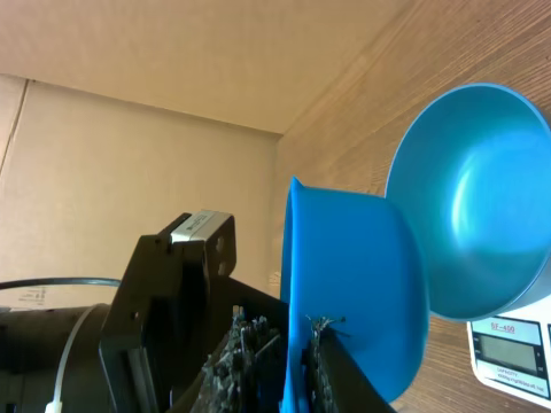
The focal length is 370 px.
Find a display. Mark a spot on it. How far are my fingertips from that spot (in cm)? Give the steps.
Where the fingertips would meet: pixel (288, 341), depth ≈ 9.5 cm
Display: pixel (513, 353), depth ≈ 29.6 cm
Ahead = object depth - fingertip depth = 29.6 - 9.5 = 20.1 cm
Right of the fingertips ≈ 18.0 cm
Down from the fingertips ≈ 8.5 cm
Total distance = √(ahead² + right² + down²) = √(20.1² + 18.0² + 8.5²) = 28.3 cm
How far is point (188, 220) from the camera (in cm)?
19.2
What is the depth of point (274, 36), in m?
0.612
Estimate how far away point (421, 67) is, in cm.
47.8
